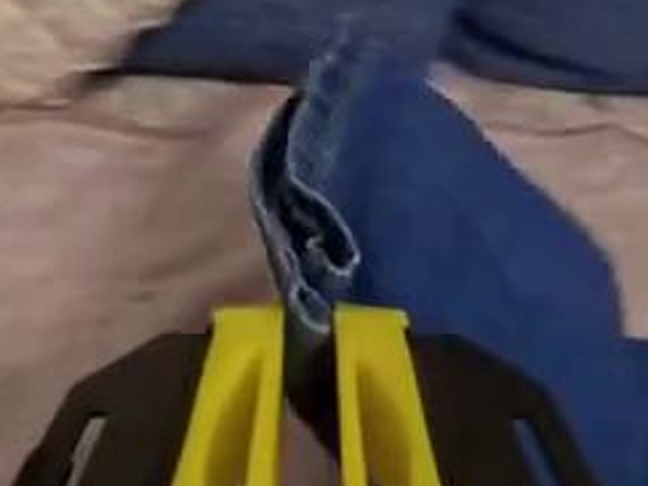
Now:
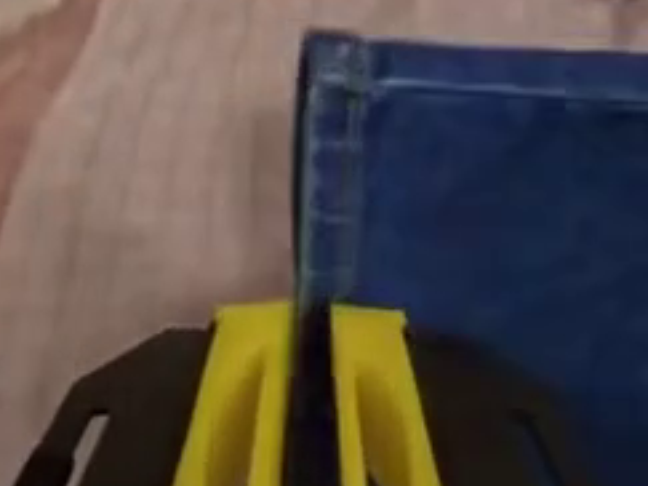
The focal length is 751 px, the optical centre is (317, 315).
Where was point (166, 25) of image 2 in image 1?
out of view
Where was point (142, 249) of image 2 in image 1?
out of view
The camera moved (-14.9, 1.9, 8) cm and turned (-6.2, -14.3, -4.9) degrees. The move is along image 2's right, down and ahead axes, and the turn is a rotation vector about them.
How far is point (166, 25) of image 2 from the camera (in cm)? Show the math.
Match in image 1: out of view, so can't triangulate
Estimated depth ~ 40.7 cm
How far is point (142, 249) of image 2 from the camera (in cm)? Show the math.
Match in image 1: out of view, so can't triangulate
Estimated depth ~ 31.6 cm
